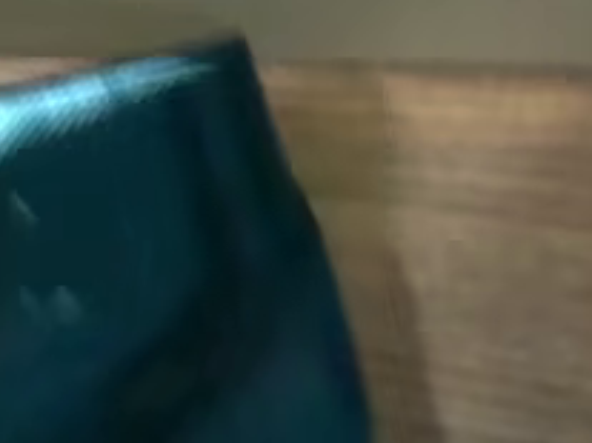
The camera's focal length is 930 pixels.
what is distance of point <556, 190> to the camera 23.6 centimeters
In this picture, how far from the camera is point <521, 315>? 23.0 centimeters
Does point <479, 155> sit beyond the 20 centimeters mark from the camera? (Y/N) Y
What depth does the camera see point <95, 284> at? 24.3 centimeters
